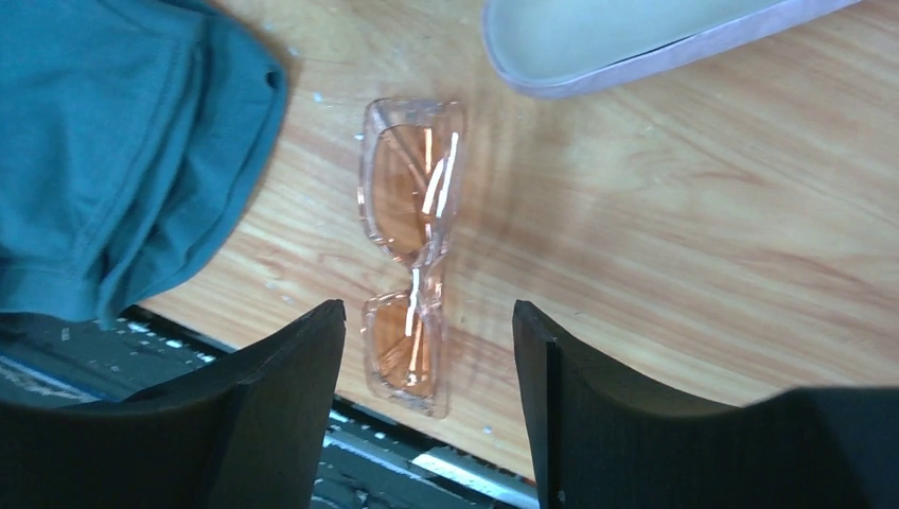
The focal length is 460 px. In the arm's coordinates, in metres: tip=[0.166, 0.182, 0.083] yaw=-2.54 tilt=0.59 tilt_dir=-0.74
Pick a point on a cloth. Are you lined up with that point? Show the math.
Cloth: pixel (144, 87)
Where the gripper would land: (456, 251)
Error right in the image ≈ -0.124 m
Error up in the image ≈ 0.073 m
Image right, in the arm's axes = (cos(yaw), sin(yaw)) = (cos(-2.54), sin(-2.54)) = (-0.824, -0.566)
Image up, in the arm's axes = (-sin(yaw), cos(yaw)) = (0.566, -0.824)
Move = error right × image right + error up × image up = -0.124 × (-0.824, -0.566) + 0.073 × (0.566, -0.824) = (0.143, 0.010) m
New position = tip + move = (0.166, 0.182) + (0.143, 0.010) = (0.309, 0.192) m
Length of the move = √(0.143² + 0.010²) = 0.143 m
Lined up (within 0.02 m)? 0.143 ≥ 0.02, so no
